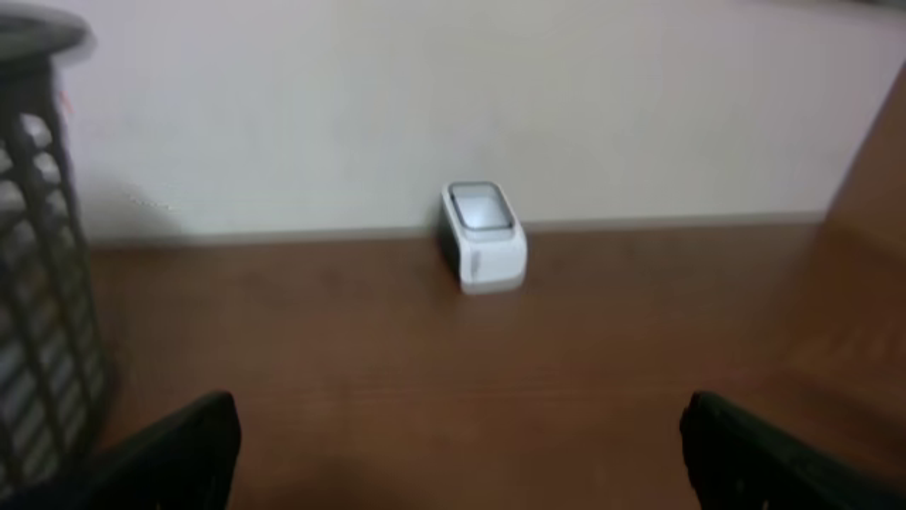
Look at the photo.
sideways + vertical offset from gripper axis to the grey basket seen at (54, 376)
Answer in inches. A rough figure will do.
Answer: In gripper coordinates, pointing the fingers straight at the grey basket seen at (54, 376) calls for a shift of 9in left and 4in down.
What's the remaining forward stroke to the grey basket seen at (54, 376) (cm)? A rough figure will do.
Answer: That'd be 14cm.
